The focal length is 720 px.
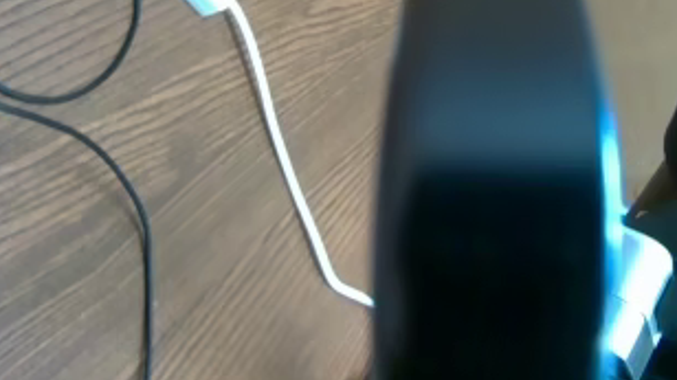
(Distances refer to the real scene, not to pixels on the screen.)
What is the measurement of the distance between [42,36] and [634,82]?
28.97 inches

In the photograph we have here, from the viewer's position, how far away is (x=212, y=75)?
2.162ft

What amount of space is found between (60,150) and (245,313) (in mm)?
211

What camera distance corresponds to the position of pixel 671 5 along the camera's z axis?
87.2 centimetres

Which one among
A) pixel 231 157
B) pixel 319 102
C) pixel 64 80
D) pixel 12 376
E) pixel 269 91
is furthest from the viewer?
pixel 319 102

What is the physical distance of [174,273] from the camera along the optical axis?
1.922 feet

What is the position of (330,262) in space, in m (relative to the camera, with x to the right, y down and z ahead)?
(-0.005, 0.074, 0.754)

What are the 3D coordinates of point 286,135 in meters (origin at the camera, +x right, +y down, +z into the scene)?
(-0.050, -0.057, 0.734)

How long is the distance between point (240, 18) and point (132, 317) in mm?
294

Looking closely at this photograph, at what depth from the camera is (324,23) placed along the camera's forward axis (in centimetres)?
82.6

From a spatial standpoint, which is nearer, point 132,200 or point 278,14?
point 132,200

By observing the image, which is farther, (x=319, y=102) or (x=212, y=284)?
(x=319, y=102)

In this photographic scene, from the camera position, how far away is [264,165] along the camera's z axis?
0.697 meters

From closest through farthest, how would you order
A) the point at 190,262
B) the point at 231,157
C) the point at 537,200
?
the point at 537,200
the point at 190,262
the point at 231,157

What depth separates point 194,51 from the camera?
645 millimetres

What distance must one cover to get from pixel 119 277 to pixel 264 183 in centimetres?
18.6

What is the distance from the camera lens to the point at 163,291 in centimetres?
57.5

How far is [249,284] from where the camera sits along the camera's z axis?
0.653 m

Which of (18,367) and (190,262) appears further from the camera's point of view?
(190,262)

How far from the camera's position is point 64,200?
1.703 ft

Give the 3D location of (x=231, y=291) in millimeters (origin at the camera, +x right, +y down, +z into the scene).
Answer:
(-88, 85, 634)

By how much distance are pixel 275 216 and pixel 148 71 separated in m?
0.183

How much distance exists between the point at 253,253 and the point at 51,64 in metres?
0.235
